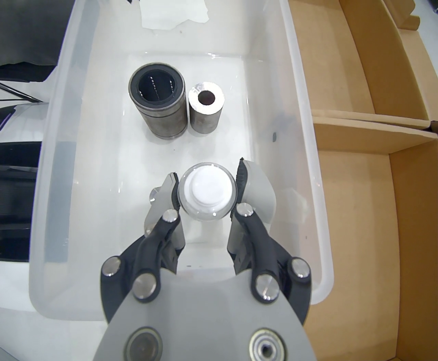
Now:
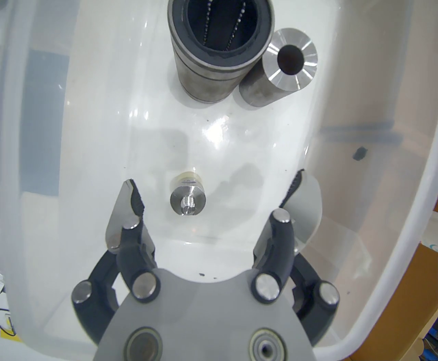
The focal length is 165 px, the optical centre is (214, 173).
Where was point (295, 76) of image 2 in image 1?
[212, 104]
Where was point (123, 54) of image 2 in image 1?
[112, 122]
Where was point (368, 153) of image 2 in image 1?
[277, 134]
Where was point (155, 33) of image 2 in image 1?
[131, 107]
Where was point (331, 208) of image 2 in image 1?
[275, 182]
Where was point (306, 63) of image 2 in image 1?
[215, 96]
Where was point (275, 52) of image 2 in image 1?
[196, 96]
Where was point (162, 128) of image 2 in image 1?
[143, 162]
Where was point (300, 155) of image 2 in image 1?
[249, 157]
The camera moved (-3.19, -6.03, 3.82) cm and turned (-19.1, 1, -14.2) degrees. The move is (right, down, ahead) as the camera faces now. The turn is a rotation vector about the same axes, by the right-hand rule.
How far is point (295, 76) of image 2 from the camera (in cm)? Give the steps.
Same point in image 1: (212, 104)
Lens distortion: small
Corrected for the turn = (212, 104) rotated by (19.1, -1, 14.2) degrees = (237, 28)
Disparity in x = 237 - 295 = -58 px
Pixels from centre = 237 - 214 = 23 px
Depth = (focal length * move right - pixels from centre * move ahead) / disparity = (165 * (-3.19) - 23 * 3.82) / (-58) = (-526.35 - 87.86) / (-58) = -614.21 / (-58) = 10.6 cm
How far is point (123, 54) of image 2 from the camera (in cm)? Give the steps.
Same point in image 1: (112, 122)
Lens distortion: too large to triangulate
Depth by eye ~ 12.8 cm
